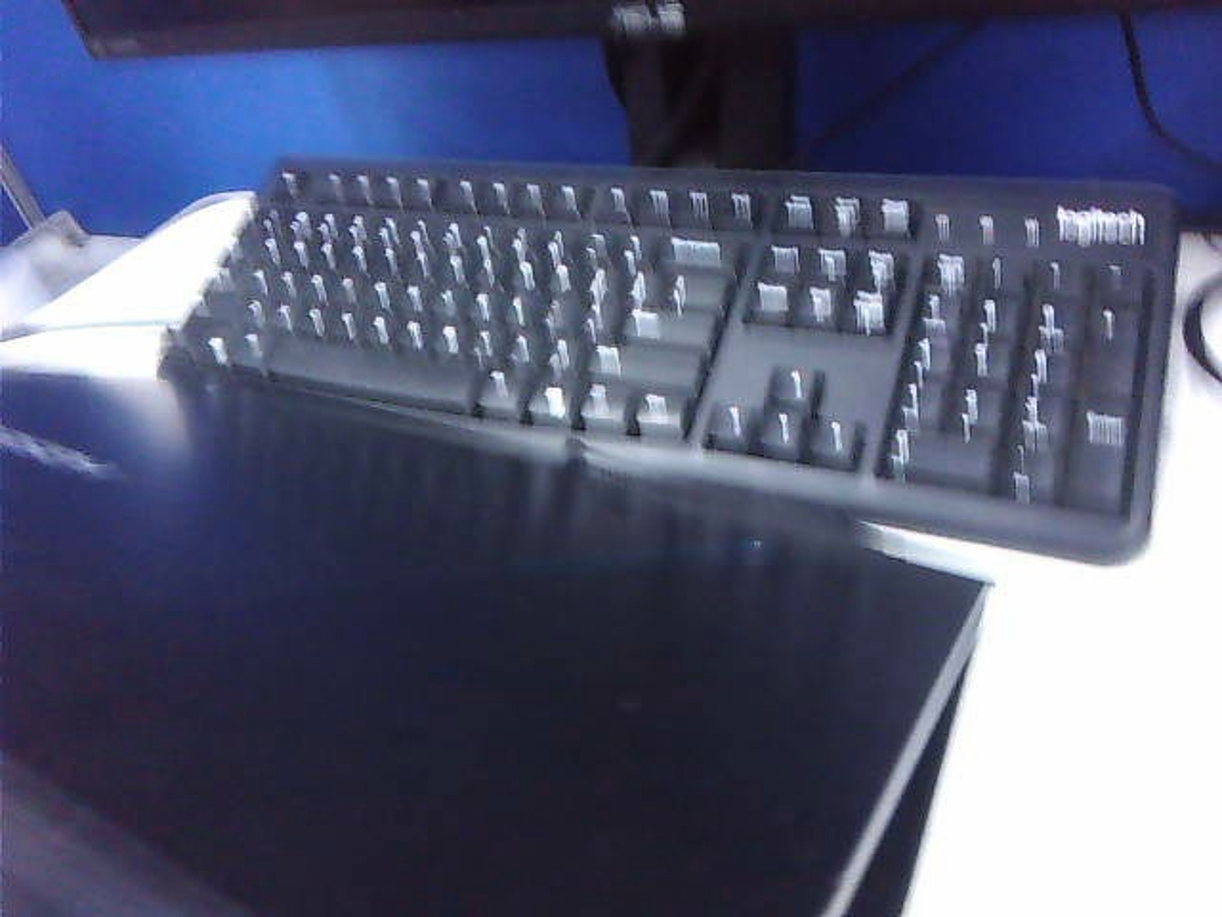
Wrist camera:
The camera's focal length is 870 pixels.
Check the length of the separate black keyboard. Give it in centimeters.
42.4
